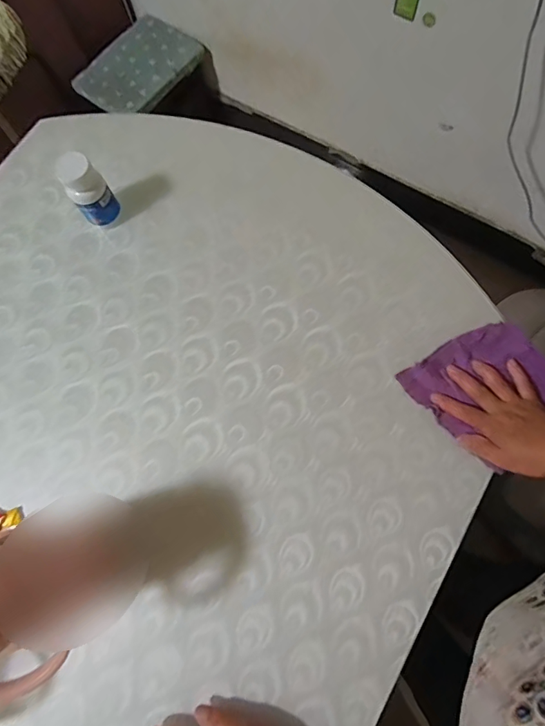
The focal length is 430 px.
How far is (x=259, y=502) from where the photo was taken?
54.0 centimetres

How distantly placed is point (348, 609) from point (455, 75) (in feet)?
3.671

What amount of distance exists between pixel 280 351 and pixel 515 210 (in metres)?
0.987

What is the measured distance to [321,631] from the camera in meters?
0.499

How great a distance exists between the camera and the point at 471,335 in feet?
1.867

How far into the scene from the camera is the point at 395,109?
117.0 cm

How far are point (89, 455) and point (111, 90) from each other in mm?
1203

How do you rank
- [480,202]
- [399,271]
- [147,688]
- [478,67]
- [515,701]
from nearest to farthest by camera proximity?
[515,701], [147,688], [399,271], [478,67], [480,202]

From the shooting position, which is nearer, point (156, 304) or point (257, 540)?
point (257, 540)

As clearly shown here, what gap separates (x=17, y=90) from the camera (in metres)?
1.234

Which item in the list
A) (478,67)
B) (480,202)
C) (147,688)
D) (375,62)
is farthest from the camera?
(480,202)

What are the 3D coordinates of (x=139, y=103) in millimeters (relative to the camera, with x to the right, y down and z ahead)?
(-396, -774, 1302)

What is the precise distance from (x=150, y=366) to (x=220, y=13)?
118.6cm

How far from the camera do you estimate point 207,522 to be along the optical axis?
1.743ft

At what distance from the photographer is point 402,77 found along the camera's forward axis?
3.568 ft

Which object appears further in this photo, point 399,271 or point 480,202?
point 480,202

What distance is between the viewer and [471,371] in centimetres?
55.2

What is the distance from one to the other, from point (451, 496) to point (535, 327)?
3.981ft

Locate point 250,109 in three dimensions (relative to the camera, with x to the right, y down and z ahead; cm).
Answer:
(-7.4, -85.1, 146.1)

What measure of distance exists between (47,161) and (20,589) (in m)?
0.604

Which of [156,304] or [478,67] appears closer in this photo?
[156,304]

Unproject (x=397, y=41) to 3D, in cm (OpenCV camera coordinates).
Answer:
(29.2, -75.3, 101.9)

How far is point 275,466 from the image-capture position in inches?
21.66
